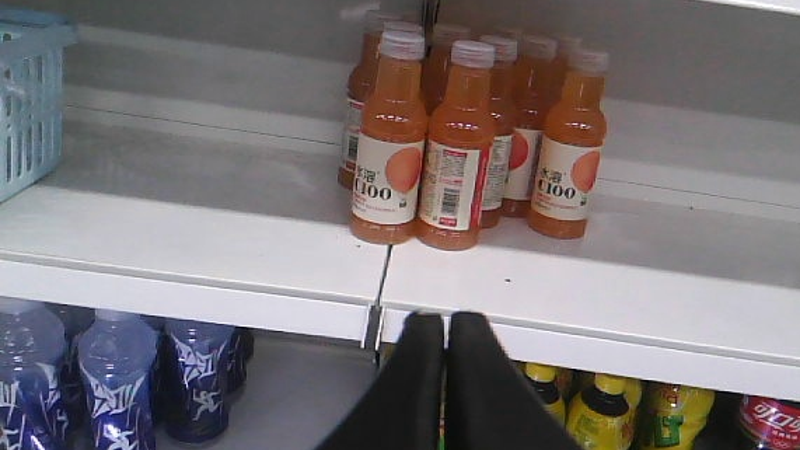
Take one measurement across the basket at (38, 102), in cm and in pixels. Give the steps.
Real size ≈ 16.3 cm
Opposite edges: (38, 13), (38, 178)
Apparent size = 178 − 13 = 165 px
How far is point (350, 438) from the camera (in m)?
0.078
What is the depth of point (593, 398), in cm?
68.5
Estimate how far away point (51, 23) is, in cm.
68.2
